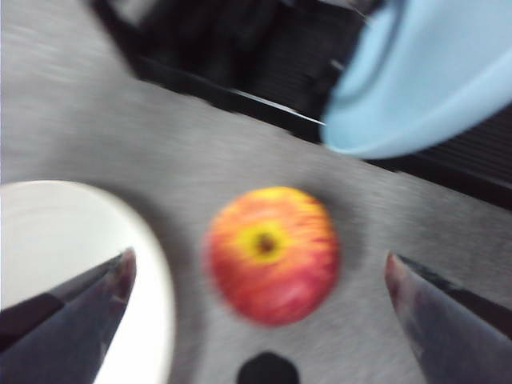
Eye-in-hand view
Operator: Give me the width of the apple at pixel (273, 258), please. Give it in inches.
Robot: roughly 2.5 inches
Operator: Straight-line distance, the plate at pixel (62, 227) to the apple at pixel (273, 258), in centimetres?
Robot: Best guess: 16.7 centimetres.
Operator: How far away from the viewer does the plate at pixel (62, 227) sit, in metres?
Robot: I'd say 0.253 metres.
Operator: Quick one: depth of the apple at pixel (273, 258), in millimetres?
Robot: Maybe 168 millimetres.
